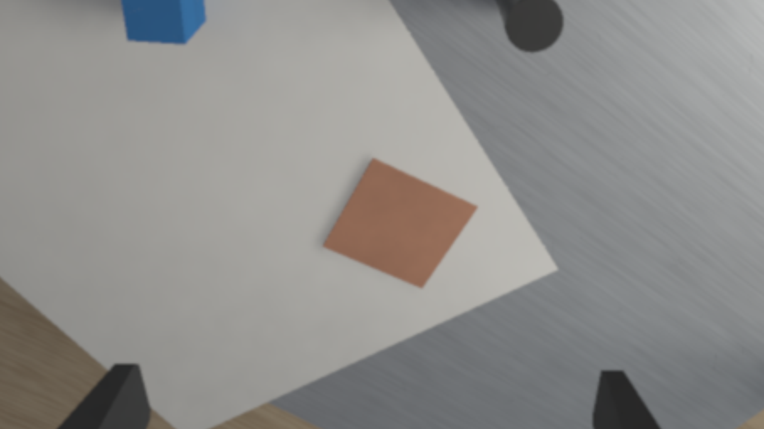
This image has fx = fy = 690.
1. Give me the side offset to the cylinder, measured from the fingertips.
1) 60 mm right
2) 60 mm left
1) 60 mm right
2. sideways move needed to align with the spot at (758, 78)?
1) 216 mm right
2) 216 mm left
1) 216 mm right
3. What's nearer the fingertips, the tile seen at (399, 224) or the block seen at (162, 4)?
1) the block
2) the tile
1) the block
